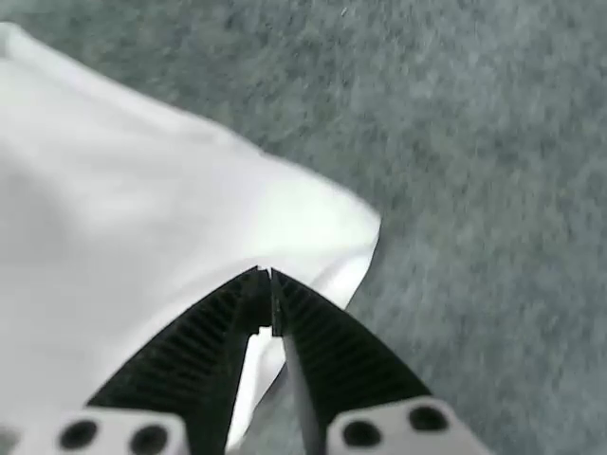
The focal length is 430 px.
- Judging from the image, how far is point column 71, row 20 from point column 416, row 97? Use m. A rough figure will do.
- roughly 0.13 m
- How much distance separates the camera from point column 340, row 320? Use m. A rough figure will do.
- roughly 0.11 m
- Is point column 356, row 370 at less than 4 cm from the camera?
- nope
